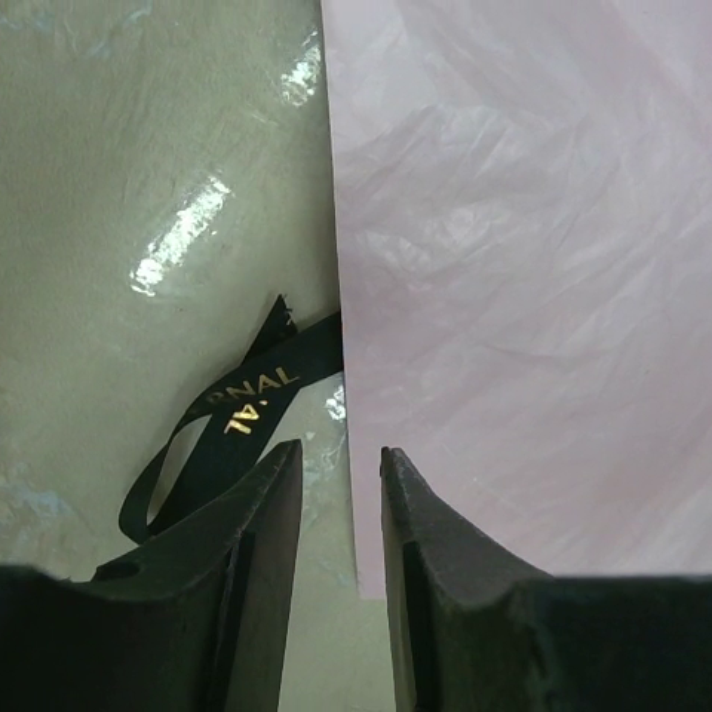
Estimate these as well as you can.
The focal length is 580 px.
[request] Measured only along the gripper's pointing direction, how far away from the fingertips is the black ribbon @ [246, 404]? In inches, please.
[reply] 2.4 in.
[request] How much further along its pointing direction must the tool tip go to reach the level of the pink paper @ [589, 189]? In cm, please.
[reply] 9.8 cm.
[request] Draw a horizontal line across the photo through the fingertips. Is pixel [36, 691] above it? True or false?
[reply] False.
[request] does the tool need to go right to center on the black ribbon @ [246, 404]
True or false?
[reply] False.
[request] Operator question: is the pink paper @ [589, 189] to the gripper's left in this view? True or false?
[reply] False.
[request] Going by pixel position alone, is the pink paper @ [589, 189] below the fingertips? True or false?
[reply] False.
